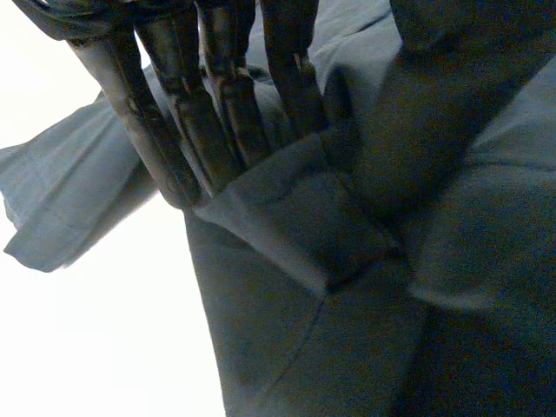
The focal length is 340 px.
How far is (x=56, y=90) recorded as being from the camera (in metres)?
0.598

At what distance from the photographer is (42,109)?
58.9 cm

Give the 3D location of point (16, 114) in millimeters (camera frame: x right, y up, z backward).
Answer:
(-441, 164, -569)

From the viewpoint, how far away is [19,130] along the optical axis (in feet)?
1.891

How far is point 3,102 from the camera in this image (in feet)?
1.817

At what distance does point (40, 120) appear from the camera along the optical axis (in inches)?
23.35

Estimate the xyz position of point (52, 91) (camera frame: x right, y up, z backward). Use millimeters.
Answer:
(-399, 211, -595)

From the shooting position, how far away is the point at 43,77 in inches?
22.82

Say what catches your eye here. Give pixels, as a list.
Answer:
- garment (304, 226)

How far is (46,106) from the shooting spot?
1.948ft

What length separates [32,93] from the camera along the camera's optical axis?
0.576 meters
